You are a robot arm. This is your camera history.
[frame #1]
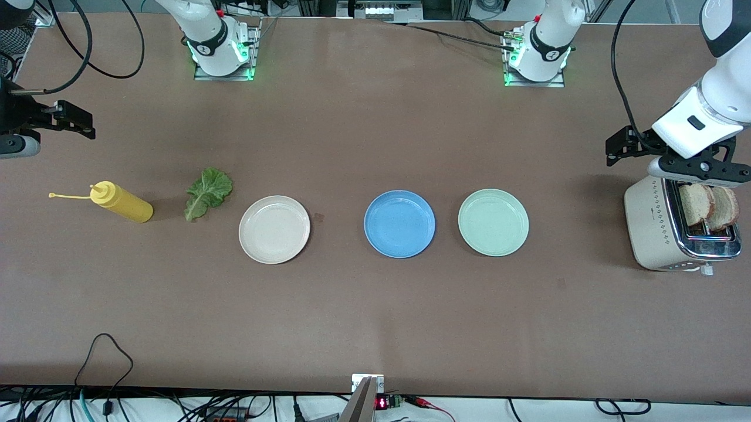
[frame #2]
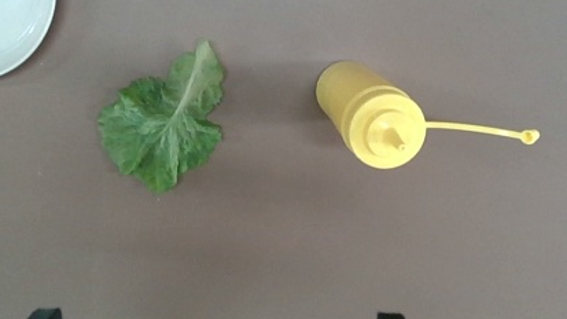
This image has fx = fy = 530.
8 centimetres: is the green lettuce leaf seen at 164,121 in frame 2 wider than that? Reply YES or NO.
YES.
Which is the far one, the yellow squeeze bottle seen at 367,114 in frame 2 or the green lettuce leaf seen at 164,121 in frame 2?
green lettuce leaf
